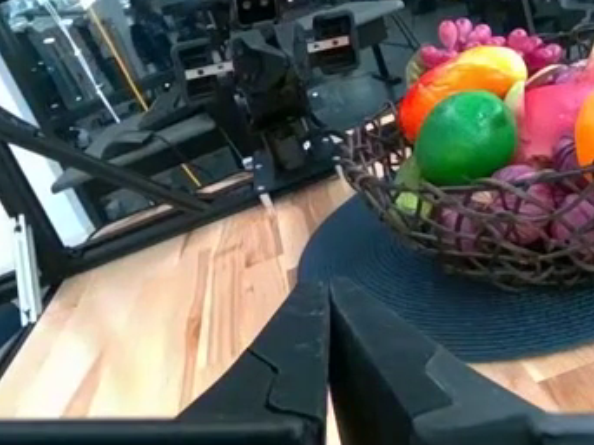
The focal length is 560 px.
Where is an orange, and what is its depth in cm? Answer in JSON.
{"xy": [488, 66], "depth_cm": 42.2}
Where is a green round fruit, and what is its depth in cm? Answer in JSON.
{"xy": [466, 145], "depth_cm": 36.8}
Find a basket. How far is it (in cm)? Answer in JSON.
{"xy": [535, 230], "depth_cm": 34.3}
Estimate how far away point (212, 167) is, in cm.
114.7
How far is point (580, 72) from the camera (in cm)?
42.1
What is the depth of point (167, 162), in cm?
111.9
